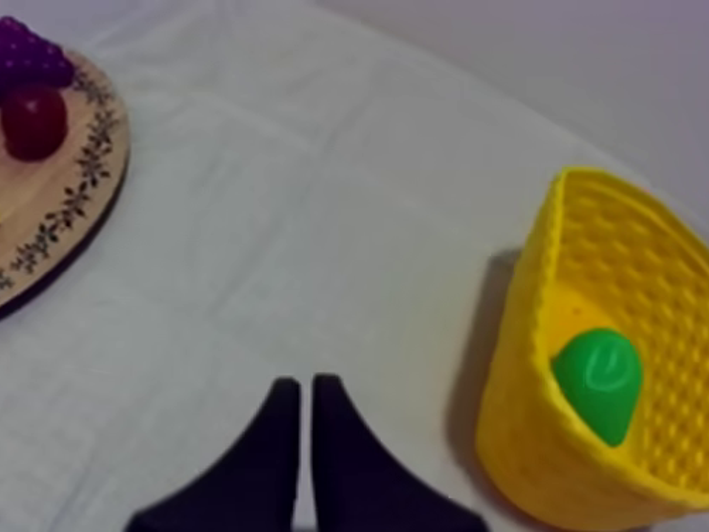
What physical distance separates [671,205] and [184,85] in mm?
517

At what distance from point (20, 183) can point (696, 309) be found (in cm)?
48.1

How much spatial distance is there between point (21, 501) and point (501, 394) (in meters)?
0.24

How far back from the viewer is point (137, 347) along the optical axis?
27.5cm

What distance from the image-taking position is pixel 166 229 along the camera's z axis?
1.068 feet

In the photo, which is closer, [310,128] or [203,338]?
[203,338]

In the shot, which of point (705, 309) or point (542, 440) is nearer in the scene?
point (542, 440)

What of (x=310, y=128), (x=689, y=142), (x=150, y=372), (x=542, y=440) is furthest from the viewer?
(x=689, y=142)

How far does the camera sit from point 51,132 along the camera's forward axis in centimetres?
31.1

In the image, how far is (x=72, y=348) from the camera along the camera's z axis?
0.857ft

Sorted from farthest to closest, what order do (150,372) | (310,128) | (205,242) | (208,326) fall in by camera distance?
1. (310,128)
2. (205,242)
3. (208,326)
4. (150,372)

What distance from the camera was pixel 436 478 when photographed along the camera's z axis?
285mm

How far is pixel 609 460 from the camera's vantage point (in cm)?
20.5

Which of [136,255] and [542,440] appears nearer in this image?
[542,440]

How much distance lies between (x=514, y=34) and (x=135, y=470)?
51.6 centimetres

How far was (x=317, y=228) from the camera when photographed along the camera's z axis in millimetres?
366

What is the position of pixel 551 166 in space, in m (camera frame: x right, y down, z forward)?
(0.192, -0.097, 0.507)

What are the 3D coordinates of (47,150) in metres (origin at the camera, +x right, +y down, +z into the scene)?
(-0.201, -0.077, 0.316)

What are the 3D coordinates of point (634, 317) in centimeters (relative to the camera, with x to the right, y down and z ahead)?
(22.1, 4.0, 39.3)

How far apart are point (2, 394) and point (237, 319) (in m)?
0.14

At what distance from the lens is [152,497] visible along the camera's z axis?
0.23 metres

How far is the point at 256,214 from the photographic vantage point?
1.172 feet

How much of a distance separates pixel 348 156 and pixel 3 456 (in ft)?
1.04
